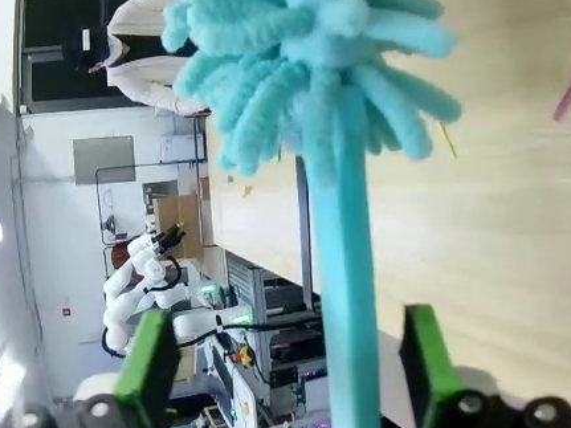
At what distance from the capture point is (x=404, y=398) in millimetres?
888

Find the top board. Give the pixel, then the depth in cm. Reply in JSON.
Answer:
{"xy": [545, 199], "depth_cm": 17.8}

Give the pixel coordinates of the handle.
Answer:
[343, 318]

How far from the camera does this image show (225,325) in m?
2.304

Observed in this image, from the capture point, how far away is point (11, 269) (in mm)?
4741

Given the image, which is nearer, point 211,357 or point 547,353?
point 547,353

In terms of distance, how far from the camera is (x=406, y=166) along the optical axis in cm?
26.7

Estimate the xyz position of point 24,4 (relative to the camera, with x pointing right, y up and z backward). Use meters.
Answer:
(-3.125, 2.478, -4.737)

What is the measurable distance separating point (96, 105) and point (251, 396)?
440.8 cm

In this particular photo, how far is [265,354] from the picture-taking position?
7.485 ft

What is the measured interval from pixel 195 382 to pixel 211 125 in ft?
9.475

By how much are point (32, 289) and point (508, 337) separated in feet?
20.398

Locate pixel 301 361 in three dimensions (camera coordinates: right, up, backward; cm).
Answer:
(8.6, -79.4, -250.0)

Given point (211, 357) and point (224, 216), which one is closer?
point (224, 216)

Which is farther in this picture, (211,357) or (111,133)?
(111,133)

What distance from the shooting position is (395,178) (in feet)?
0.915

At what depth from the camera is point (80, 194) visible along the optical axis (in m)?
5.566

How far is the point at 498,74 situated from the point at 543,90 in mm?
27

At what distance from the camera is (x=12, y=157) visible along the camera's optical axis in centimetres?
505.9
